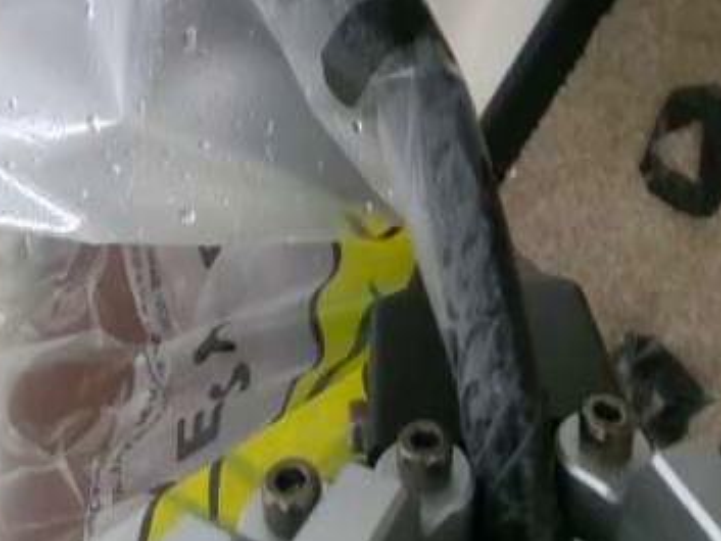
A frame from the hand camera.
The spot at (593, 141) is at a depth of 0.49 m.
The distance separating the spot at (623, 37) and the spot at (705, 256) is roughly 0.14 m.
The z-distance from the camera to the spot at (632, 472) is 0.09 m.
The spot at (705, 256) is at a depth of 0.42 m.
